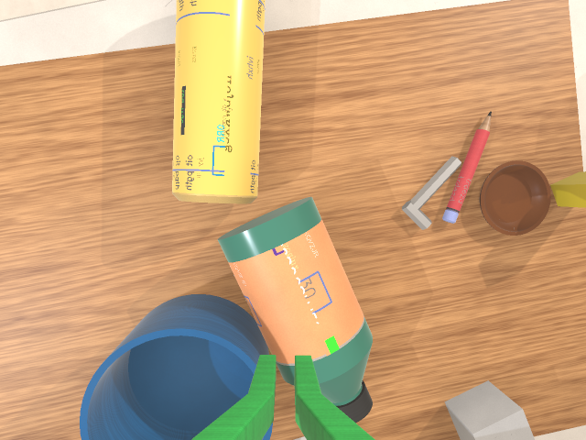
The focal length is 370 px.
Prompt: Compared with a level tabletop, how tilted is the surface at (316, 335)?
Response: 1°

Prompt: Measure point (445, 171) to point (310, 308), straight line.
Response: 14.4 cm

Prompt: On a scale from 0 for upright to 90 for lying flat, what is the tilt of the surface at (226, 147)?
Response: 72°

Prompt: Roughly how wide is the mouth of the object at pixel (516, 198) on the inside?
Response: 4.9 cm

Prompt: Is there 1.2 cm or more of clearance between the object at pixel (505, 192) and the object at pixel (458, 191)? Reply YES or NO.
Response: NO

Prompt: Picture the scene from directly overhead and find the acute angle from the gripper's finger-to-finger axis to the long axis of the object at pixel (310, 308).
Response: 65°

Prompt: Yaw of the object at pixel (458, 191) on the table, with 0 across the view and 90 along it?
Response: 70°

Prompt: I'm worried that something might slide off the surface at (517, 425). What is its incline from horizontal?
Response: 0°

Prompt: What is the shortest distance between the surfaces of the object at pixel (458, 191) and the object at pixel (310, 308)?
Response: 9.0 cm

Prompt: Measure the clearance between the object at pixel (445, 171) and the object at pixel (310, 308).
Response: 6.5 cm

